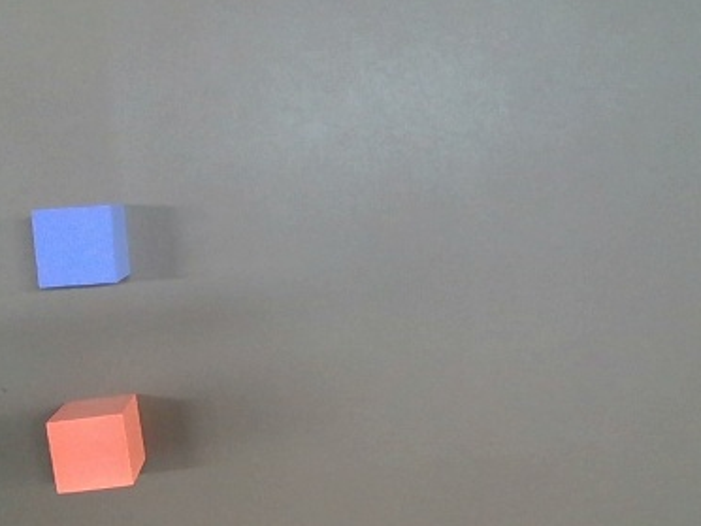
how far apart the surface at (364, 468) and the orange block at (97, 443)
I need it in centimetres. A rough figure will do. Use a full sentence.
A straight line from the surface at (364, 468) to the orange block at (97, 443) would be 24 cm long.
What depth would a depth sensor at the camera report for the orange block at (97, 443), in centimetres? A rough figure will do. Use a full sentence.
The z-distance from the camera to the orange block at (97, 443) is 56 cm.
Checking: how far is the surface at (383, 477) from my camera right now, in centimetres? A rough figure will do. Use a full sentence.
The photo places the surface at (383, 477) at a depth of 66 cm.
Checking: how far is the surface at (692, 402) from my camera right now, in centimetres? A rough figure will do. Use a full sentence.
The surface at (692, 402) sits 68 cm from the camera.
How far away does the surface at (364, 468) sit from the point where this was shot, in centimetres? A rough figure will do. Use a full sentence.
From the viewpoint of this photo, the surface at (364, 468) is 66 cm away.
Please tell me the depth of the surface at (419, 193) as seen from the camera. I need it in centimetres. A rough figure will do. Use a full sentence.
The scene depth at the surface at (419, 193) is 64 cm.
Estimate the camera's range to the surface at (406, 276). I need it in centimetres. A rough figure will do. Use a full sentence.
The surface at (406, 276) appears at a camera distance of 64 cm.
